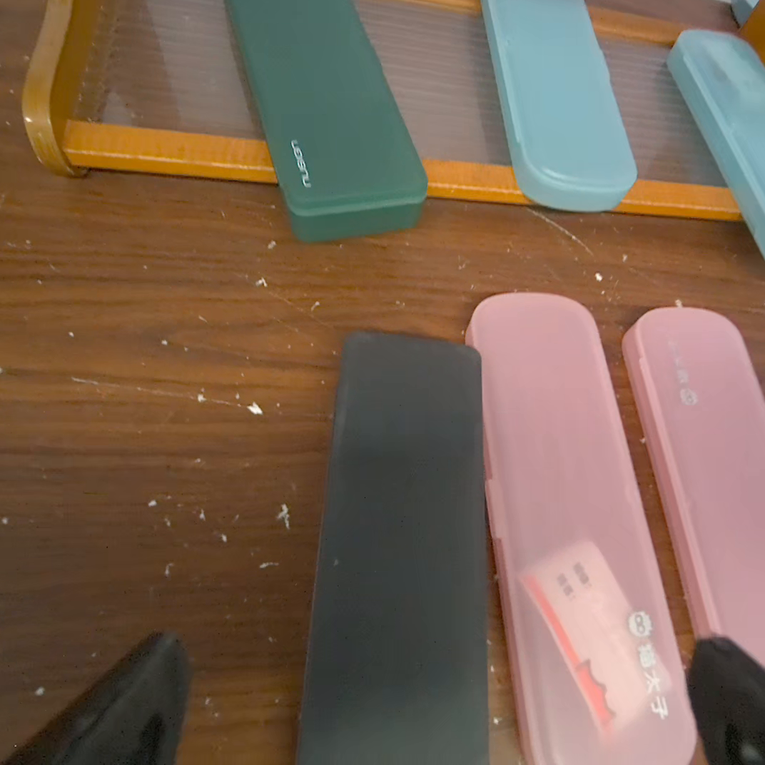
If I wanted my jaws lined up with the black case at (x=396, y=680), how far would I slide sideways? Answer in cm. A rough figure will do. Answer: left 2 centimeters
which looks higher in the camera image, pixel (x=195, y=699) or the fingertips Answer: the fingertips
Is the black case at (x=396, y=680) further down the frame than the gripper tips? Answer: yes
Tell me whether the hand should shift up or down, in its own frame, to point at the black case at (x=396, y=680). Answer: down
